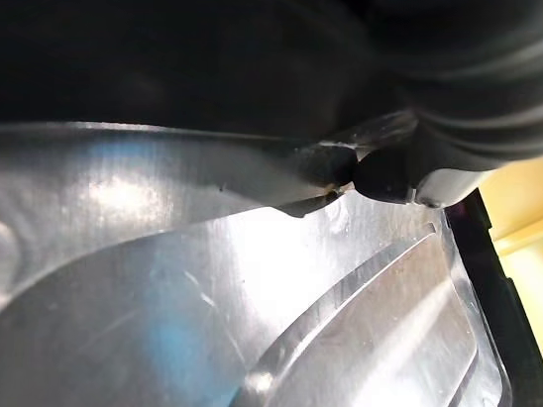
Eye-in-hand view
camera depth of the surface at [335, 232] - 4.4 in
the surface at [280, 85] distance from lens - 2.7 in
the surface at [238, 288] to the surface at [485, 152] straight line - 2.6 in
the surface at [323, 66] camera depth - 2.6 in
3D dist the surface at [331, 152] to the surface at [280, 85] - 1.7 in
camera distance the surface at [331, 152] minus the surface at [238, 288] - 0.9 in
